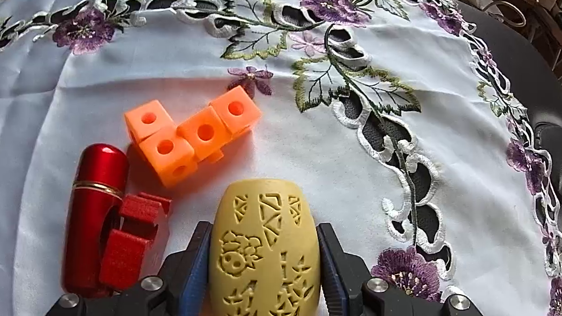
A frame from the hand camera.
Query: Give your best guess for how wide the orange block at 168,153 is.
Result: 2.0 cm.
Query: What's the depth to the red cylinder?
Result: 10.9 cm.
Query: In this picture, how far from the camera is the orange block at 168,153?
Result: 12.3 cm.
